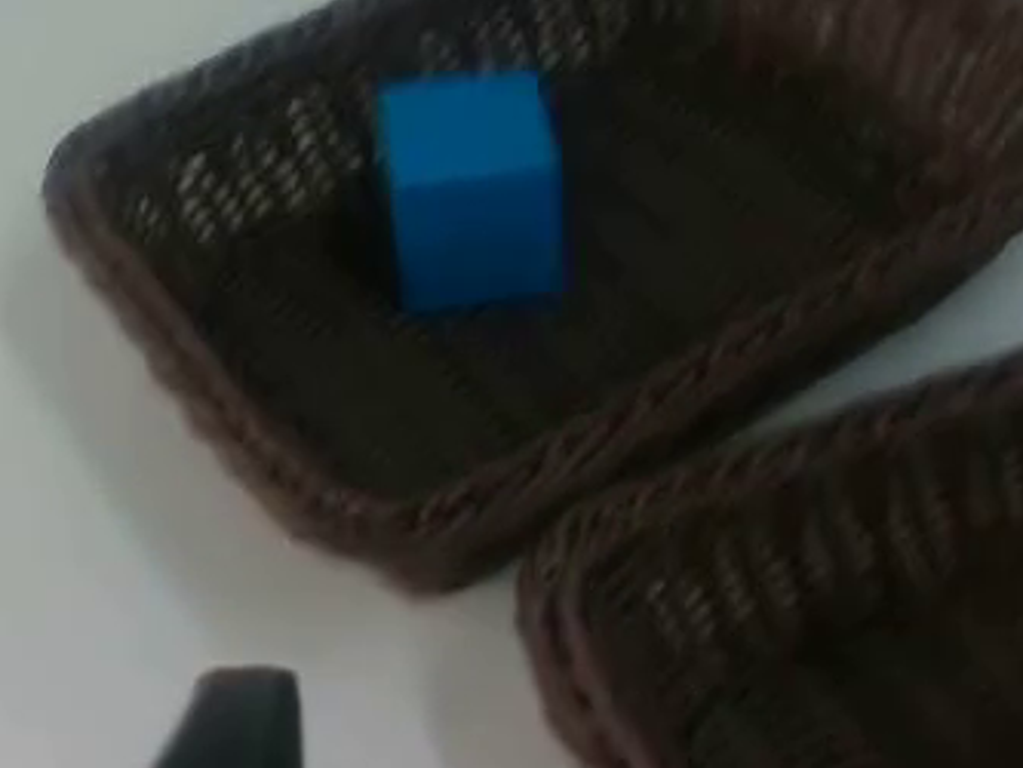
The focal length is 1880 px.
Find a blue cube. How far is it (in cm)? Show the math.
Location: (468, 142)
Opposite edges: (458, 77), (490, 299)
Size in the image = √((490 − 458)² + (299 − 77)²) = 224 px
Actual size ≈ 6.8 cm
Distance = focal length × actual size ÷ size in the image = 1880 × 6.8 ÷ 224 = 57.1 cm
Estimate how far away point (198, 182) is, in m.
0.582
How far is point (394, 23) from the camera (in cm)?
59.6
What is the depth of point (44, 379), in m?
0.590
